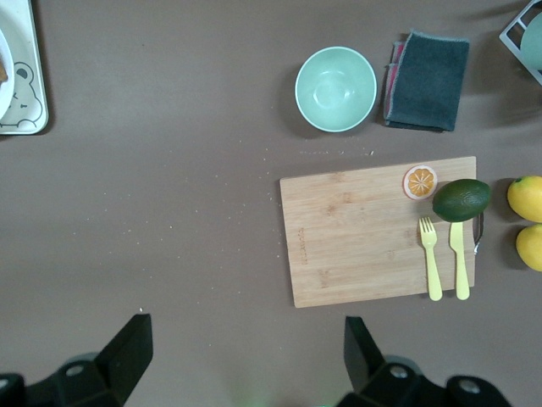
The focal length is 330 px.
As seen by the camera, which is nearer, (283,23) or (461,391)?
(461,391)

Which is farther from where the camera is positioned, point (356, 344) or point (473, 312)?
point (473, 312)

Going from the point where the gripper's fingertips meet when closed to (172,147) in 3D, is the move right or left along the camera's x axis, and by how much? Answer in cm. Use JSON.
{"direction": "left", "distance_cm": 15.8}

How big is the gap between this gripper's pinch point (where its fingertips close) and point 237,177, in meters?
0.412

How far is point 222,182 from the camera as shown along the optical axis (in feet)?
1.840

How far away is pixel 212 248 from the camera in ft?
1.923

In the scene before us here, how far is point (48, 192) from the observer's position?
0.564 meters

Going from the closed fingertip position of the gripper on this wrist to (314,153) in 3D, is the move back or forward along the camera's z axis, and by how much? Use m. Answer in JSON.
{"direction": "forward", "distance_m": 0.386}

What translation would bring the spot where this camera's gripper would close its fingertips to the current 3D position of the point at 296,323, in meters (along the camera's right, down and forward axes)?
(0.056, 0.164, 0.453)

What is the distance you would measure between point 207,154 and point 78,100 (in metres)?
0.228

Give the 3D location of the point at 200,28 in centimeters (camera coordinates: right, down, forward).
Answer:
(-11.4, -27.7, 51.0)

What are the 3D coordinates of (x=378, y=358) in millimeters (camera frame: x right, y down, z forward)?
(37, 54, 115)

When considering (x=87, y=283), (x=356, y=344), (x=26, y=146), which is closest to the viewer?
(x=356, y=344)

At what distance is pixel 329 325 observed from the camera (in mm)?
617

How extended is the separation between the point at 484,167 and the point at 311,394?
0.536m

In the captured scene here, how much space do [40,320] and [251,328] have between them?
403 millimetres

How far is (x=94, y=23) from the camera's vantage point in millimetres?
509

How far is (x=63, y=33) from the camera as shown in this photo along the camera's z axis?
0.512m

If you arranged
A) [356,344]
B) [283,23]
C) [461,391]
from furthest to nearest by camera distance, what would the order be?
[283,23]
[356,344]
[461,391]

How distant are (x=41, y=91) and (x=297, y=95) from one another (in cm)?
41.2

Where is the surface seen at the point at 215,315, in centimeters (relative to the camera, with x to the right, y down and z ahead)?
(-10.8, 20.7, 61.4)

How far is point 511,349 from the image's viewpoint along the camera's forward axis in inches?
24.69

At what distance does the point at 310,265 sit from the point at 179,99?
0.356m

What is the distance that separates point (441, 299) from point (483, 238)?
13.4cm

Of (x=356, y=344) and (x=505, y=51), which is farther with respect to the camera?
(x=505, y=51)

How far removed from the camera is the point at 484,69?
52.2 cm

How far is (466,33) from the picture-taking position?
511 mm
